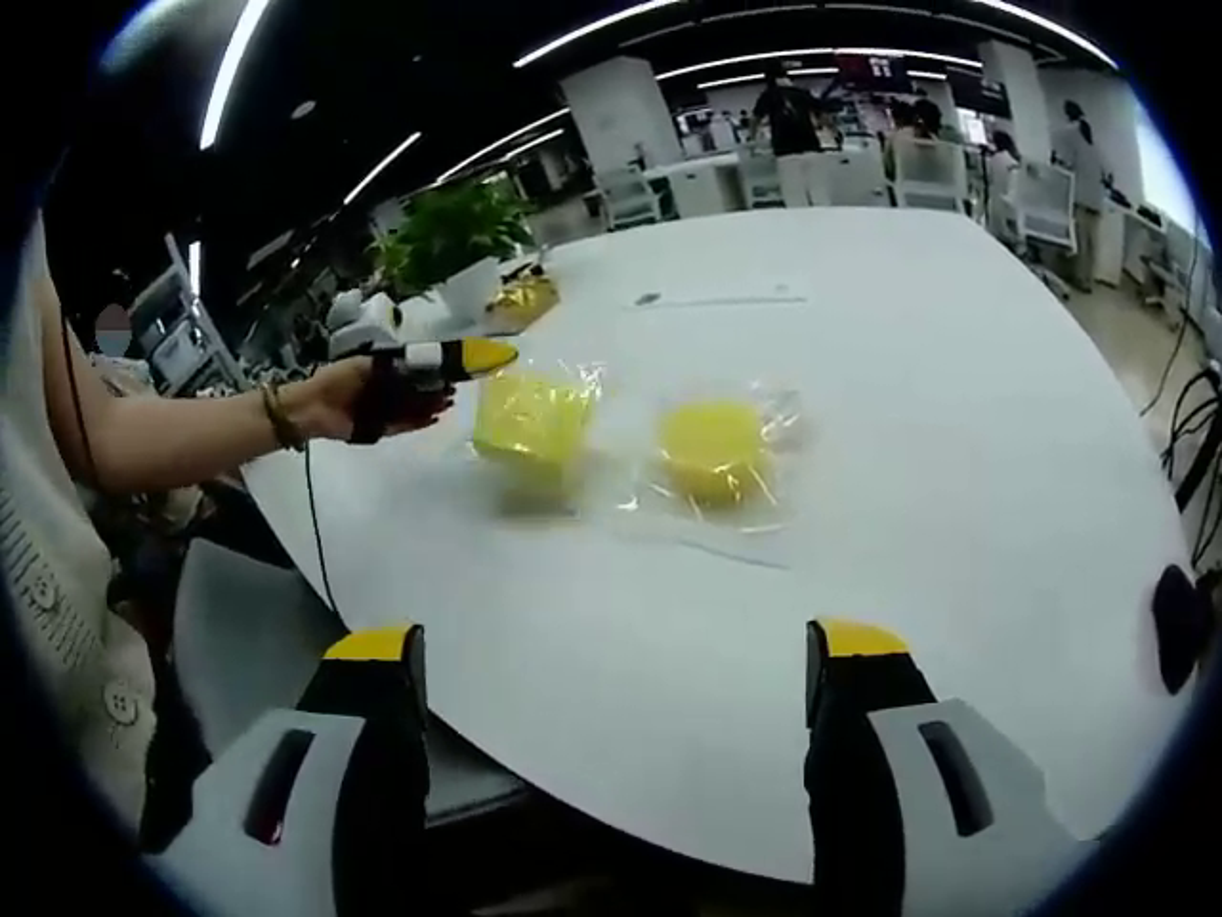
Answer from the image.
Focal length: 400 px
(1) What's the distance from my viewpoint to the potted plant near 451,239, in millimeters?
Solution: 707 millimeters
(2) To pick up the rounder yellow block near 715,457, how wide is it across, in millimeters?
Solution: 70 millimeters
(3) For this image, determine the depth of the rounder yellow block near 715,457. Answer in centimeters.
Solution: 27 centimeters
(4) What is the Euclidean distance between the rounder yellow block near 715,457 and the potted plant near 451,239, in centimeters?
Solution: 75 centimeters
